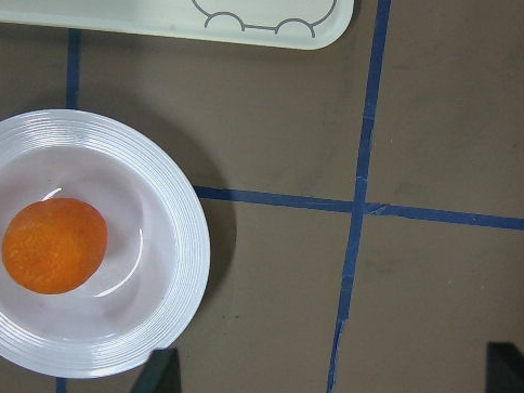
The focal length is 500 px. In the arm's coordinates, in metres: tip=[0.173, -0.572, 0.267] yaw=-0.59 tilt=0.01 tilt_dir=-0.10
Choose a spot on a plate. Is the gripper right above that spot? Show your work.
Plate: pixel (96, 329)
Where the gripper would land: (305, 209)
Gap right in the image ≈ -0.181 m
Gap up in the image ≈ -0.098 m
Image right, in the arm's axes = (cos(yaw), sin(yaw)) = (cos(-0.59), sin(-0.59)) = (0.831, -0.556)
Image up, in the arm's axes = (-sin(yaw), cos(yaw)) = (0.556, 0.831)
Move = gap right × image right + gap up × image up = -0.181 × (0.831, -0.556) + (-0.098) × (0.556, 0.831) = (-0.205, 0.019) m
Goal = tip + move = (0.173, -0.572) + (-0.205, 0.019) = (-0.032, -0.553) m
Distance to move = √((-0.205)² + 0.019²) = 0.206 m
Lined up (within 0.02 m)? 0.206 ≥ 0.02, so no
